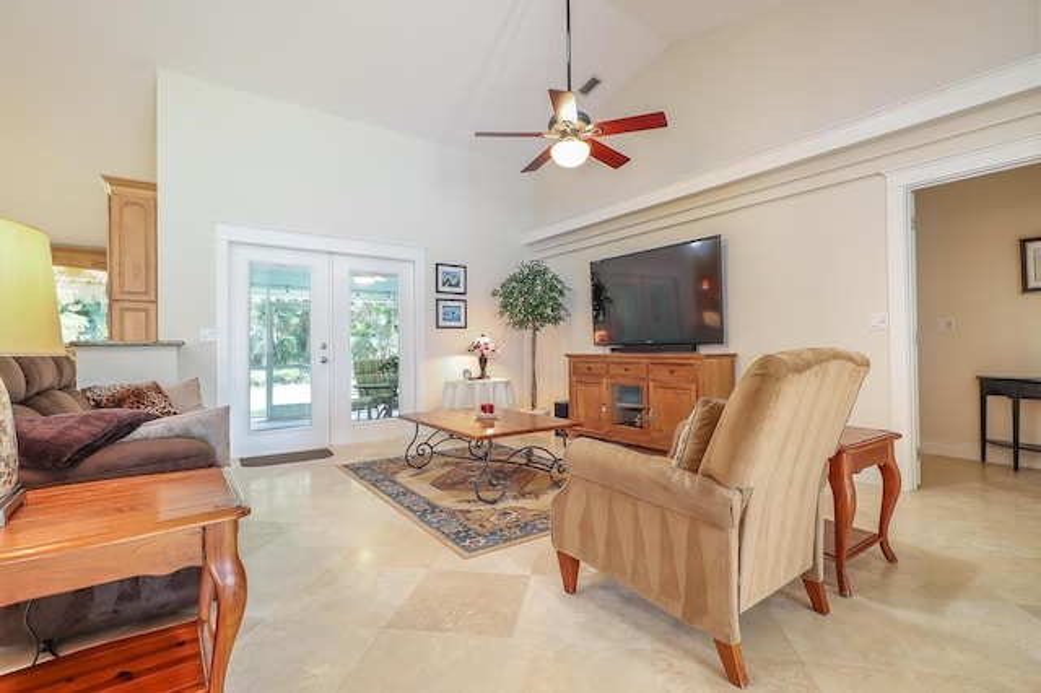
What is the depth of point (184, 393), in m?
3.328
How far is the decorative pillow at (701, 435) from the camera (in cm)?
154.3
